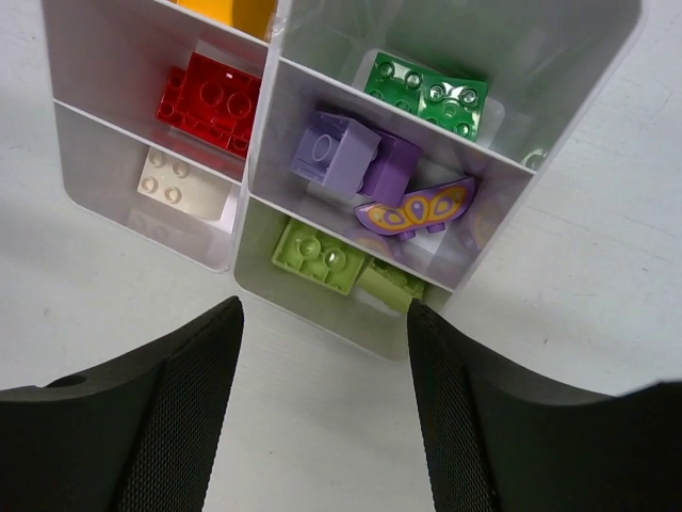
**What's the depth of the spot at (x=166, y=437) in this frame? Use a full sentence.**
The camera is separated from the spot at (x=166, y=437) by 3.4 in.

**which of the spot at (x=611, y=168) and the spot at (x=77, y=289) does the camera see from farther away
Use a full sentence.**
Between the spot at (x=611, y=168) and the spot at (x=77, y=289), the one lying at greater depth is the spot at (x=77, y=289).

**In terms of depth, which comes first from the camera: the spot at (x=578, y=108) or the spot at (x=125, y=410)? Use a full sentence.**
Between the spot at (x=578, y=108) and the spot at (x=125, y=410), the lens is nearest to the spot at (x=125, y=410).

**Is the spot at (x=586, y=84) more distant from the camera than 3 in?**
yes

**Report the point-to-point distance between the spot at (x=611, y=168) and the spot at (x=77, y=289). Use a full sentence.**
Taking depth into account, the spot at (x=611, y=168) and the spot at (x=77, y=289) are 13.9 in apart.

